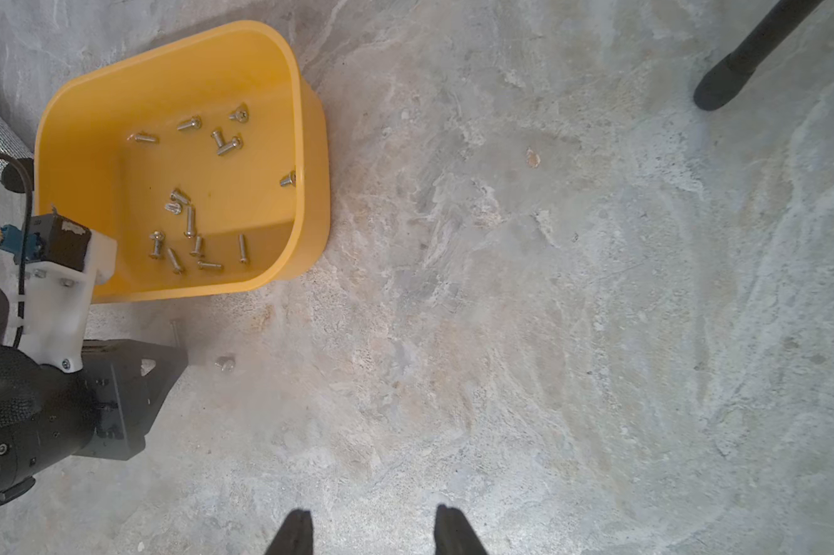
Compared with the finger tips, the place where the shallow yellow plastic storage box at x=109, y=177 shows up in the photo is higher.
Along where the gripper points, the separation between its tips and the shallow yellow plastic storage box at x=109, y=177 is 0.337 metres.
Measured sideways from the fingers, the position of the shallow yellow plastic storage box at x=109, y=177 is 0.254 metres left.
